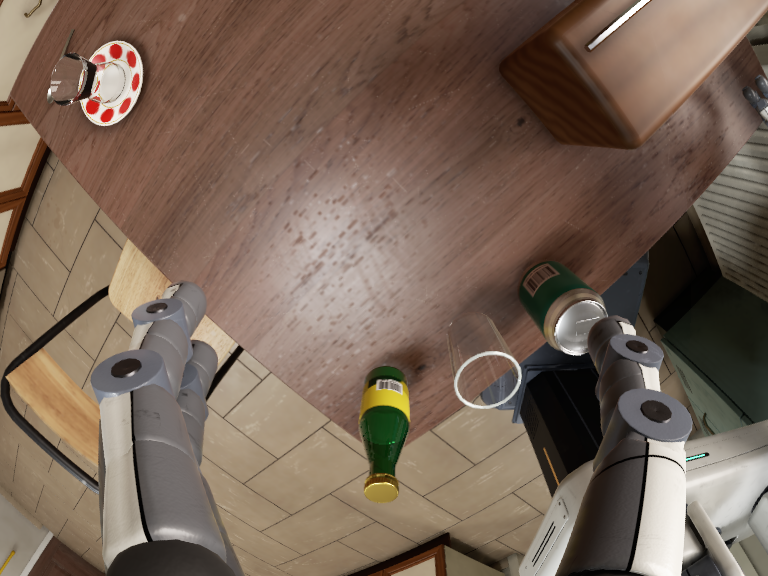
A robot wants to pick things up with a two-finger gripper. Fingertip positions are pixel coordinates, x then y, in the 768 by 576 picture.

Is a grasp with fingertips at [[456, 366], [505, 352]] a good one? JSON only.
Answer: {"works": false, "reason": "too_narrow"}

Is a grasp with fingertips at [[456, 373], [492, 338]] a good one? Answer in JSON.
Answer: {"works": false, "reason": "too_narrow"}

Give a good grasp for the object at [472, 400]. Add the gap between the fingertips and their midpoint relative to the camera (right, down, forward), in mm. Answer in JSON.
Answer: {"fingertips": [[442, 379], [522, 349]], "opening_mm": 87, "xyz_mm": [100, 78, 382]}

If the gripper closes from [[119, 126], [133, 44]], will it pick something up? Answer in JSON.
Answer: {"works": false, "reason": "misses"}

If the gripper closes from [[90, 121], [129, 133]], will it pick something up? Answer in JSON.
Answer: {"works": false, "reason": "misses"}

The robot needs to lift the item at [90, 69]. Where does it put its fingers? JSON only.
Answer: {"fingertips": [[80, 118], [103, 41]]}

